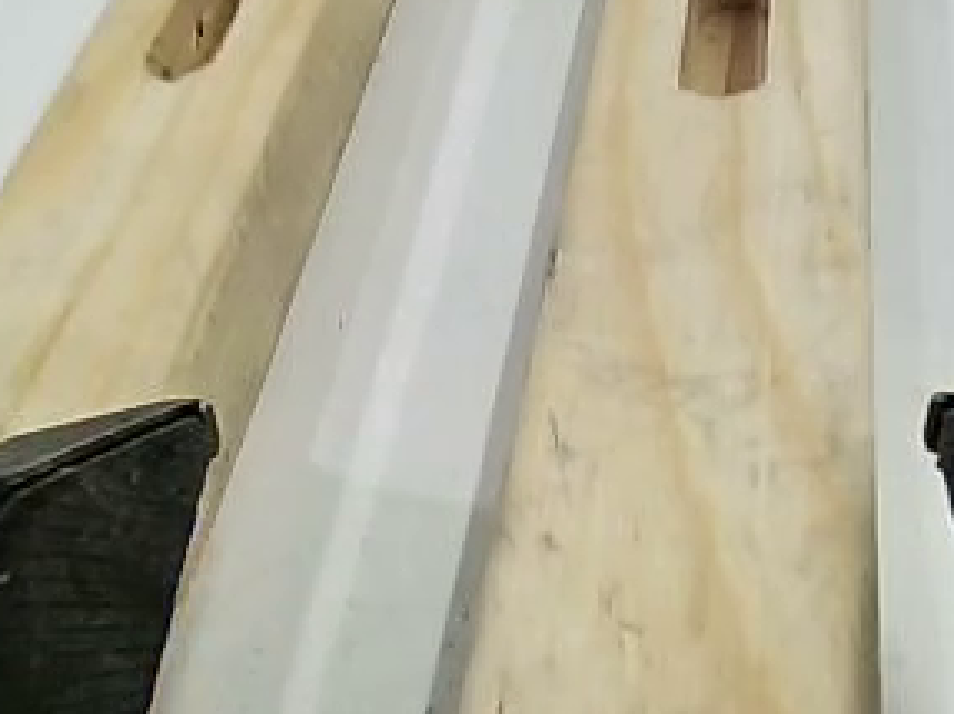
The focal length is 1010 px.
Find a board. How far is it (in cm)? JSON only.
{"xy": [134, 260], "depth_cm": 12.4}
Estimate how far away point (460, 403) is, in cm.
13.2
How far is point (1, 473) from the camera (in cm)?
7.1
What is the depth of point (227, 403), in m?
0.13
